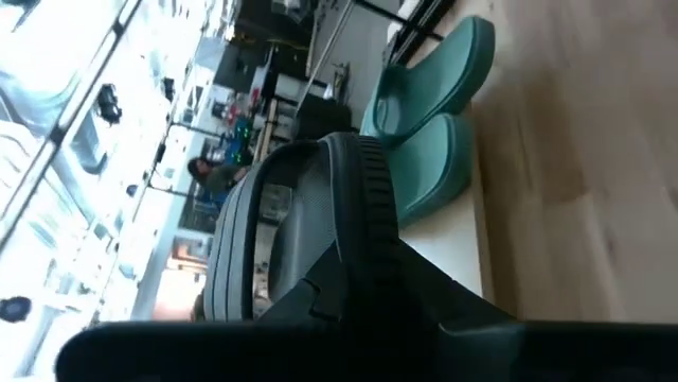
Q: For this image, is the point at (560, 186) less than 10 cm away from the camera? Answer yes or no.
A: No
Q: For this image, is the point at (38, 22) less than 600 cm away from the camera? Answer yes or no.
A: Yes
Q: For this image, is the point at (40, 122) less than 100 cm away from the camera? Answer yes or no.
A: No
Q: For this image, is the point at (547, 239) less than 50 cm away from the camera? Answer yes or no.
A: Yes
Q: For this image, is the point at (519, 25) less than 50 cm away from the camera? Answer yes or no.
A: Yes
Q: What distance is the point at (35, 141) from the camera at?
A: In camera coordinates, the point at (35, 141) has a depth of 299 cm.
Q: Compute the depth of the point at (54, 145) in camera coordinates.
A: From where the picture was taken, the point at (54, 145) is about 308 cm away.
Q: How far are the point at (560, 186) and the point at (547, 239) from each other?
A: The point at (547, 239) lies at a distance from the point at (560, 186) of about 5 cm.
